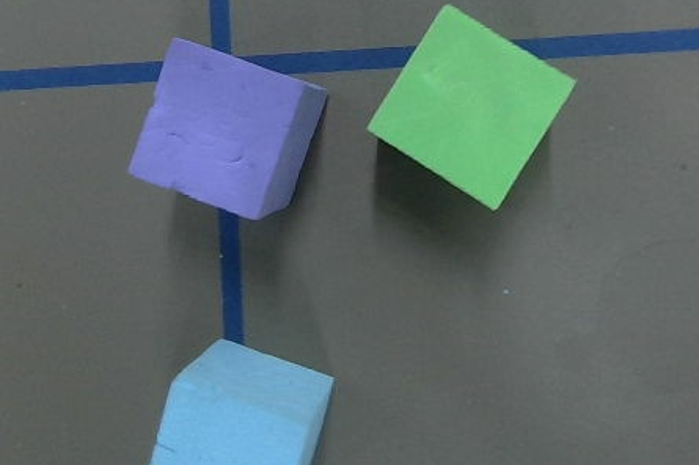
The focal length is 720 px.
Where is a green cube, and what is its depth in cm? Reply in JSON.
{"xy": [473, 101], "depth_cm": 28.1}
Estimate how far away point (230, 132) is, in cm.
29.2
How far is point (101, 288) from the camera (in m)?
0.356
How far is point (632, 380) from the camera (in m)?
0.329
